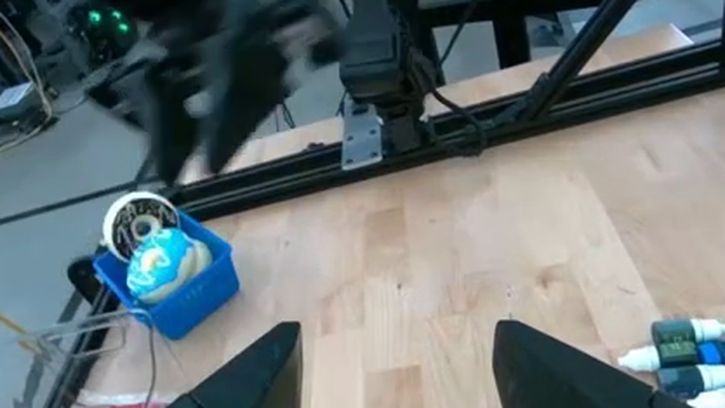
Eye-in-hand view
Pixel <666, 217> closer than 0.2 m to the lens?
Nope.

how far is pixel <134, 70> from pixel <216, 193> in real life
0.388 m.

How far is pixel <656, 226> from me, looking through this camera?
0.488 m.

Please give distance of pixel <219, 355> from pixel <275, 89>.
0.292 m.

Checking: how far is pixel <219, 355> from my camera right now?
0.521 m.

Can you see whether pixel <134, 70> or pixel <126, 247> is farther from the camera?
Pixel <126, 247>.

